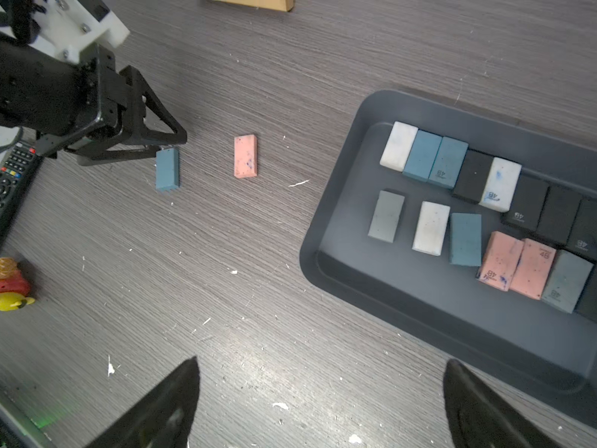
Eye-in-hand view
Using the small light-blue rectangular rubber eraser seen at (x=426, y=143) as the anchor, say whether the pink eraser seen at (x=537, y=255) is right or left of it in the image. right
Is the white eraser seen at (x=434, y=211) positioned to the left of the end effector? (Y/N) N
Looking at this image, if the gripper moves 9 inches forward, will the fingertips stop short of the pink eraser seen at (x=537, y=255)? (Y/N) N
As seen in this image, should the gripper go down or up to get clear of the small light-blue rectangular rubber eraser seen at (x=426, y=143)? down
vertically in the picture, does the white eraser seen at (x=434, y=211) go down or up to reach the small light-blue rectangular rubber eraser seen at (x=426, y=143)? up
